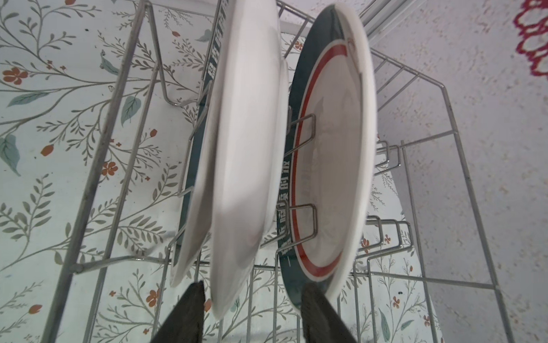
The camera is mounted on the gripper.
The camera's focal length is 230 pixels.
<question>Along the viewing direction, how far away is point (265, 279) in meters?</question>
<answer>0.245 m.</answer>
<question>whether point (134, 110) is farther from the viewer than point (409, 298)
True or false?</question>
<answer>False.</answer>
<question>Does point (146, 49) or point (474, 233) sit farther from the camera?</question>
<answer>Point (474, 233).</answer>
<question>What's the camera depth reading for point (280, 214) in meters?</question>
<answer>0.244 m.</answer>
